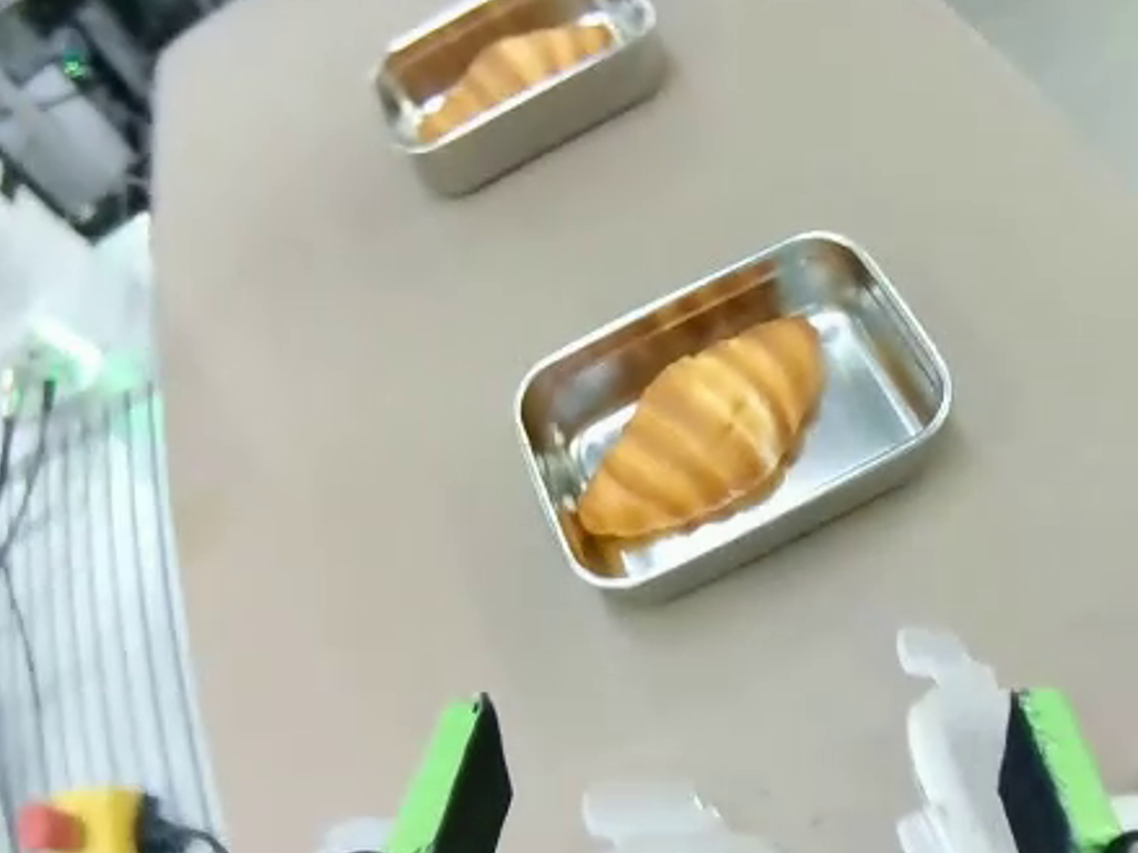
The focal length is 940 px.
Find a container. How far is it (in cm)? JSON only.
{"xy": [885, 400], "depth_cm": 45.8}
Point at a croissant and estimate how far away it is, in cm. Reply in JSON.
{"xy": [714, 429], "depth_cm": 42.6}
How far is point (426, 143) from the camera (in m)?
0.59
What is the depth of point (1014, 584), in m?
0.40
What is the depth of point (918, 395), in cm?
44.4
